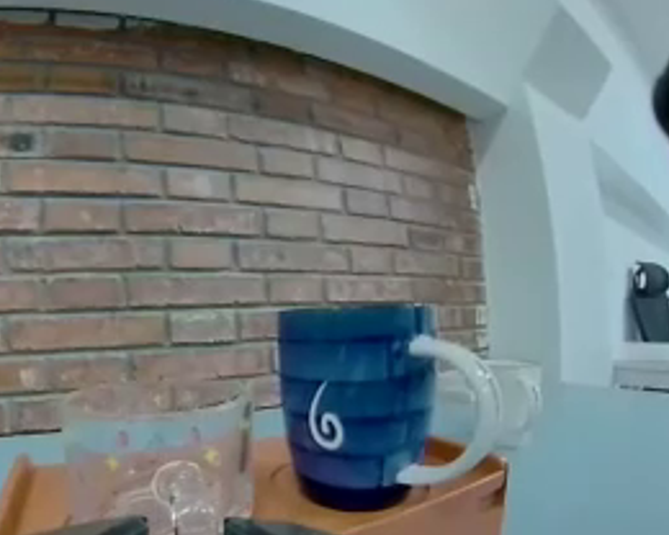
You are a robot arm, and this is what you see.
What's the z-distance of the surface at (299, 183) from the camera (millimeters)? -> Looks like 728mm.
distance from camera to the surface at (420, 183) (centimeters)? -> 94.8cm.
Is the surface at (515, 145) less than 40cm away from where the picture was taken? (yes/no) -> no
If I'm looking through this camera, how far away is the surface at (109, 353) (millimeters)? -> Around 471mm.
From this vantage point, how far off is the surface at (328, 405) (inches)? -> Depth: 6.2in.
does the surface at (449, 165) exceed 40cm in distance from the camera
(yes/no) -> yes
